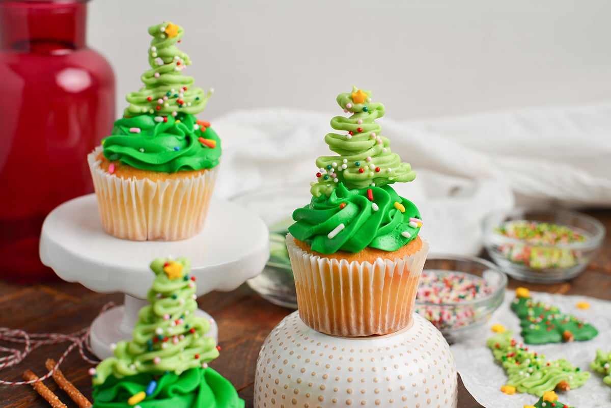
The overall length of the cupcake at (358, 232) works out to 12 cm.
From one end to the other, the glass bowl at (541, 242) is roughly 8 cm.
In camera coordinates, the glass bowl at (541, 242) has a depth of 79 cm.
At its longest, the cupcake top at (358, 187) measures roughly 8 cm.
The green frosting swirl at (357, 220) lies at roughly 50 cm from the camera.
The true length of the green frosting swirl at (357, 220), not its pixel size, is 6 cm.
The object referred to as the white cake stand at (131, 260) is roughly 12 cm long.
